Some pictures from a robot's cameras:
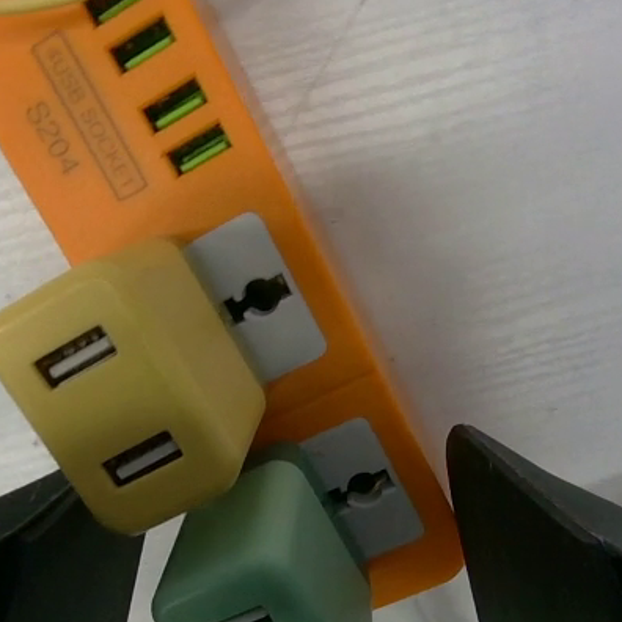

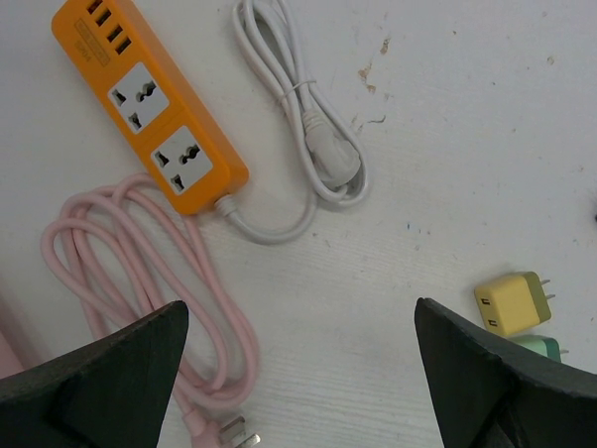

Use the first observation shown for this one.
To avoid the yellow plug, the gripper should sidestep right.
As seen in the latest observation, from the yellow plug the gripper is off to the left.
